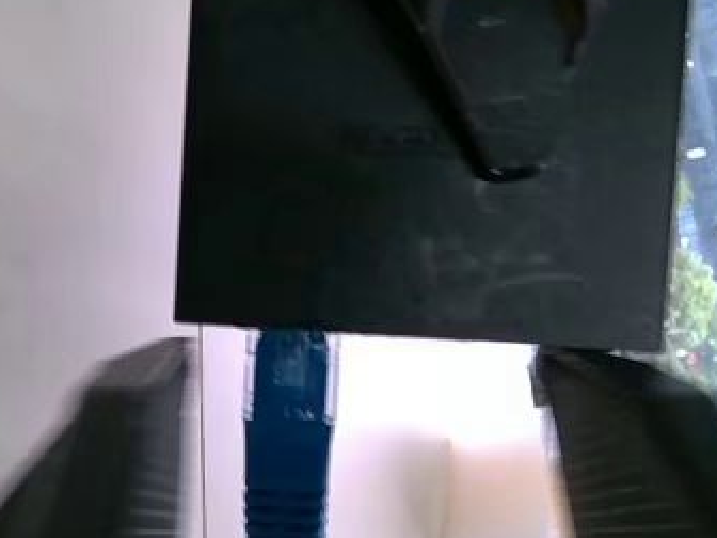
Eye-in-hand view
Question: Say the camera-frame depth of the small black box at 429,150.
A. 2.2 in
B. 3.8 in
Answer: B.

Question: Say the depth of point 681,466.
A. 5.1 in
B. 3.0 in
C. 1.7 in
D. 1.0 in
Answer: B.

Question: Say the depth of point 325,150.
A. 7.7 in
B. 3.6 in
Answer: B.

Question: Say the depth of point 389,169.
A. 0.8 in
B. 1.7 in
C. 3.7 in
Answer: C.

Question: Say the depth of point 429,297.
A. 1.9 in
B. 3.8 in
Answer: B.

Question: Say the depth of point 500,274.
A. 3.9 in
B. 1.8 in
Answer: A.

